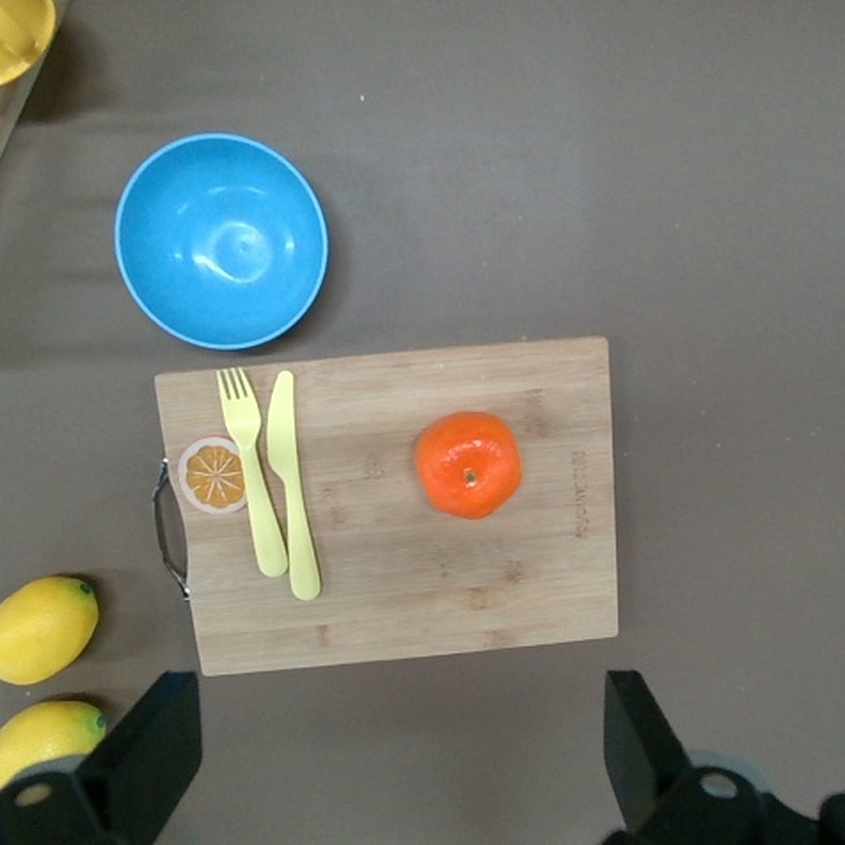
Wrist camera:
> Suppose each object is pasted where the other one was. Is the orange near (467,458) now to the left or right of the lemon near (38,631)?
Left
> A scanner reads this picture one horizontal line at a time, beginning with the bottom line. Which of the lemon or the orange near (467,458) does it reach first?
The lemon
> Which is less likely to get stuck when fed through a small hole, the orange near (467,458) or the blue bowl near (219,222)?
The orange
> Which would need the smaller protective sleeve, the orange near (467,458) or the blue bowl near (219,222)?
The orange
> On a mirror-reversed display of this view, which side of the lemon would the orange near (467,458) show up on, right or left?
Left
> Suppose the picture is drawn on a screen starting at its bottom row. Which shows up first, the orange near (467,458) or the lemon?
The lemon
